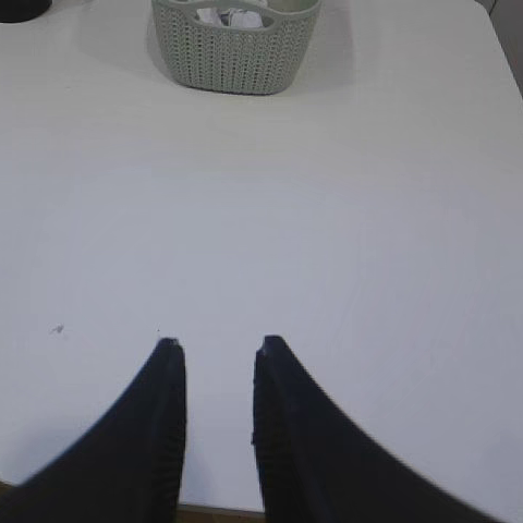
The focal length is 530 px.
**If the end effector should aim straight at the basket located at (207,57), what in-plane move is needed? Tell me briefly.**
Slide 0.2 centimeters to the left and 2.5 centimeters up.

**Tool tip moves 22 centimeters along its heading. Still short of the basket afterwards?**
yep

